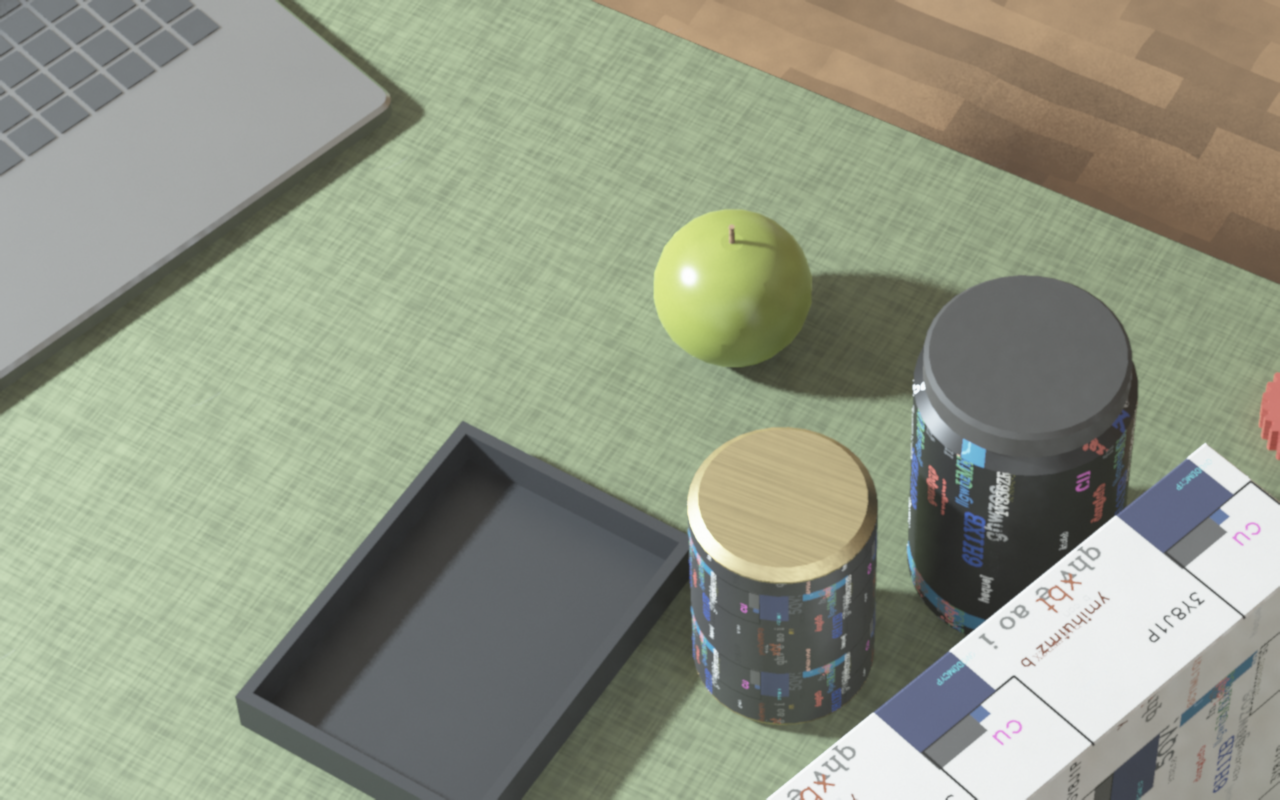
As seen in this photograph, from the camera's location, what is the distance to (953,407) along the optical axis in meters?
1.546

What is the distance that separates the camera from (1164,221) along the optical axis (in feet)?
8.701

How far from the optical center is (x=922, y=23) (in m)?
2.764

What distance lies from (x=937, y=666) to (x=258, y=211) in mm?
601

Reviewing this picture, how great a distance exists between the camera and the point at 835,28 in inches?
108.81

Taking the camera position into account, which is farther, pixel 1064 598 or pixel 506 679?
pixel 506 679

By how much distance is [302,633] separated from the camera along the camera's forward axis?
5.383 ft

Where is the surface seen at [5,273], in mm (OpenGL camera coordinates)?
(-279, 56, -1770)

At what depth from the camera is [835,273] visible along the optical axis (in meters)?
1.771

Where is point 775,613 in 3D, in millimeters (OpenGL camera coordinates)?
(52, -83, -1562)

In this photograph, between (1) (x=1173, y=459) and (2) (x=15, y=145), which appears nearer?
(1) (x=1173, y=459)

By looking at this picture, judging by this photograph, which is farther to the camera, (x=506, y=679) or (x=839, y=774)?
(x=506, y=679)

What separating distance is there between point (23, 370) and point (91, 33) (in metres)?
0.189

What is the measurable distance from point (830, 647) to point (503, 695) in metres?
0.142

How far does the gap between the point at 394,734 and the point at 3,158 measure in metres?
0.355

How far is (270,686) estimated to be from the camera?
5.367 ft

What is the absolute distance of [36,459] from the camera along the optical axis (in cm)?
172.4
